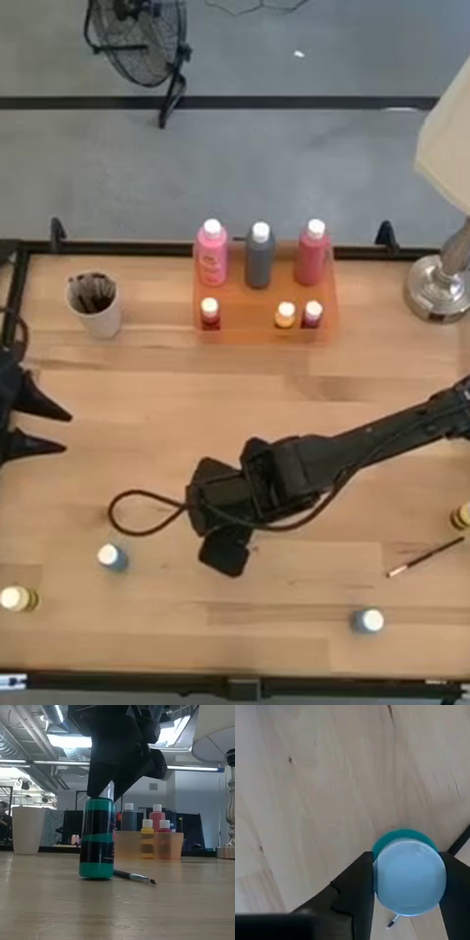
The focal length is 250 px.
Let me check the distance from point 280,906 to point 426,738.
A. 175mm
B. 93mm
A. 175mm
quick q: point 261,734 farther from cam than point 435,780?
A. No
B. Yes
B. Yes
Find which of point 425,753 and point 280,906 lies farther from the camera.
A. point 425,753
B. point 280,906
B. point 280,906
Which one is closer up, point 426,738 or point 269,920?
A. point 269,920
B. point 426,738
A. point 269,920
What's the 3D distance point 435,780 to point 283,713?
A. 130mm
B. 61mm
C. 281mm
D. 606mm
A. 130mm
Point 283,713 — depth?
A. 35mm
B. 64mm
C. 206mm
D. 114mm
C. 206mm
